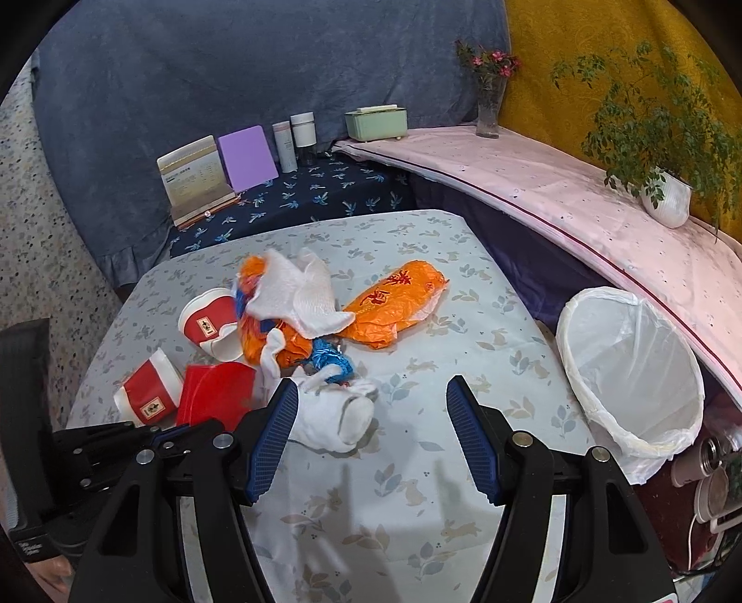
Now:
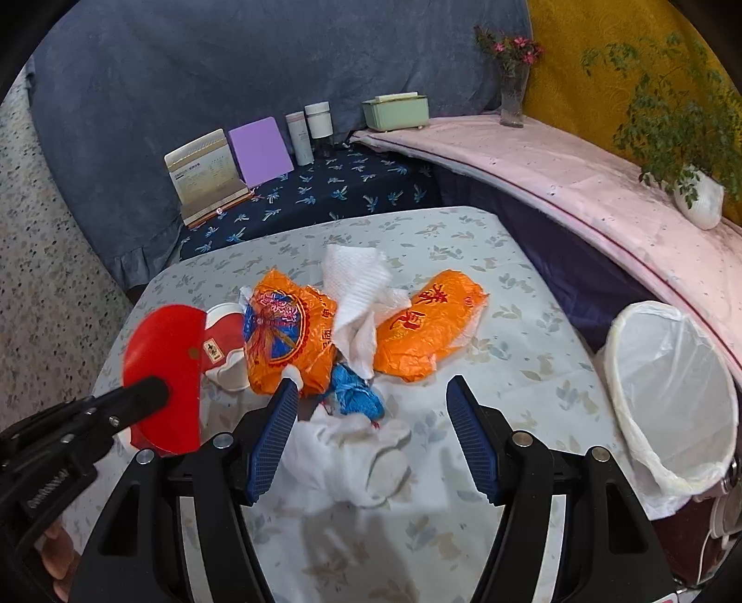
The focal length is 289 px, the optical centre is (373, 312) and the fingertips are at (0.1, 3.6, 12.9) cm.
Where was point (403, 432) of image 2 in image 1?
[370, 388]
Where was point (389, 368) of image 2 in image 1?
[357, 334]
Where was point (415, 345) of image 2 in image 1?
[379, 316]
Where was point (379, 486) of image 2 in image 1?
[350, 431]
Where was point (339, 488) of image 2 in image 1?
[315, 435]
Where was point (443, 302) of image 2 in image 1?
[406, 284]
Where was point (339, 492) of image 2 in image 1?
[315, 439]
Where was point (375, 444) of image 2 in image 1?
[346, 393]
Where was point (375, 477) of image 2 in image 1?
[346, 422]
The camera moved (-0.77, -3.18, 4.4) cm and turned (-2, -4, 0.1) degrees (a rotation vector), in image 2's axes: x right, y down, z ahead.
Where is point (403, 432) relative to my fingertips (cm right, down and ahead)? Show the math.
In image 1: (370, 388)
Lens distortion: too large to triangulate
Depth by eye ~ 19.8 cm
Right of the camera ~ 2.2 cm
Down from the camera ~ 8.8 cm
Offset = (right, down, depth) - fingertips = (2.2, 8.8, 19.8) - (0.1, 3.6, 12.9) = (2.1, 5.2, 6.9) cm
Between the fingers? no
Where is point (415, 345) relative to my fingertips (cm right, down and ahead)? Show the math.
In image 1: (379, 316)
Lens distortion: small
Corrected for the turn = (379, 316) rotated by (2, 4, -0.1) degrees = (399, 306)
Parallax in y = 306 - 345 = -39 px
Pixels from centre = 306 - 312 = -6 px
Depth = (focal length * move down - pixels from centre * move ahead) / parallax = (289 * (-3.18) - (-6) * 4.4) / (-39) = (-919.02 - (-26.4)) / (-39) = -892.62 / (-39) = 22.9 cm
Right of the camera = (x - centre x) * depth / focal length = (415 - 373) * 22.9 / 289 = 3.3 cm
Down from the camera = (y - centre y) * depth / focal length = (345 - 312) * 22.9 / 289 = 2.6 cm
Offset = (right, down, depth) - fingertips = (3.3, 2.6, 22.9) - (0.1, 3.6, 12.9) = (3.2, -1.0, 10.0) cm
Between the fingers? no
